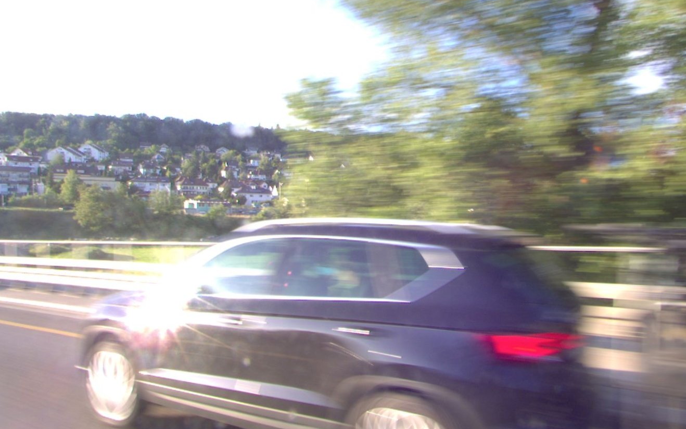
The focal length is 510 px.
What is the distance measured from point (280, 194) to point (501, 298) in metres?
17.3

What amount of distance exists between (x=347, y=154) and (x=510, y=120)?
7.95 metres

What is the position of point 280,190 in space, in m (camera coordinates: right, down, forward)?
(-2.35, -0.85, 19.62)

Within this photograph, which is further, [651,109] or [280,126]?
[280,126]

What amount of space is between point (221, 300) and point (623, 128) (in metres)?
17.3

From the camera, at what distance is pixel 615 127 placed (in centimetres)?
1766

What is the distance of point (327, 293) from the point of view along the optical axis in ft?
10.1

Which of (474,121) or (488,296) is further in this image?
(474,121)

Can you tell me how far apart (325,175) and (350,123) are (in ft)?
7.59

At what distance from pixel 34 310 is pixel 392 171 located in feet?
37.2

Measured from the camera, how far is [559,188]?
66.9 ft

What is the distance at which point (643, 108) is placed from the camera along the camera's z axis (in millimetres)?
16288

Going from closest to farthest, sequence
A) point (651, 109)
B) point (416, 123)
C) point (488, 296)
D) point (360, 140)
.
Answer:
point (488, 296) < point (651, 109) < point (360, 140) < point (416, 123)

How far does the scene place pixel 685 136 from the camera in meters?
14.7

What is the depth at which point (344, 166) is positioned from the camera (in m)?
19.2

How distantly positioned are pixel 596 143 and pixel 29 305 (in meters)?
17.6

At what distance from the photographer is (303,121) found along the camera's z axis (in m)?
18.0

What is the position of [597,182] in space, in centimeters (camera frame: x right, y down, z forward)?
(828, -101, 1627)

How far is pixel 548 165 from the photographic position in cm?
1902

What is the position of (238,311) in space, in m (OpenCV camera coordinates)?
(-0.67, 0.59, 3.29)

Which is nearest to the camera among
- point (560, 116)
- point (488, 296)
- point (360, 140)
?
point (488, 296)

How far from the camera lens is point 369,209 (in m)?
19.1
